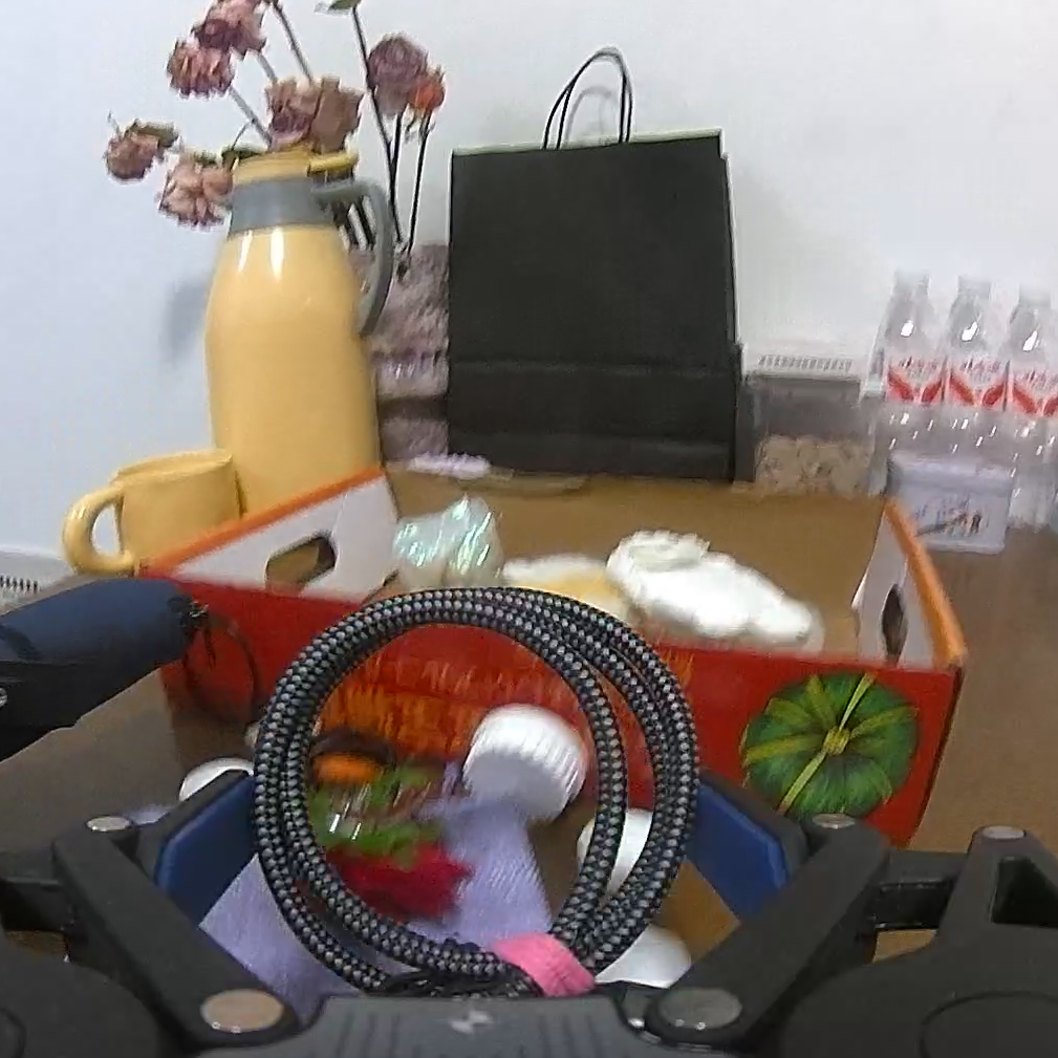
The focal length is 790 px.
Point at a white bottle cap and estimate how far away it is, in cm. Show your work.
Pixel: (526, 758)
Edge pixels: (474, 735), (581, 785)
Apparent size = √((581 − 474)² + (785 − 735)²) = 118 px
Actual size ≈ 3.9 cm
Distance = focal length × actual size / apparent size = 790 × 3.9 / 118 = 26.1 cm
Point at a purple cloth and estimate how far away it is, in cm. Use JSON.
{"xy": [503, 900], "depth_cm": 21.7}
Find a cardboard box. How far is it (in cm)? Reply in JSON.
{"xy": [841, 730], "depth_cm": 22.6}
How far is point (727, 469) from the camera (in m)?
0.616
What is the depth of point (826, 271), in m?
0.630
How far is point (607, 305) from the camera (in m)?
0.618
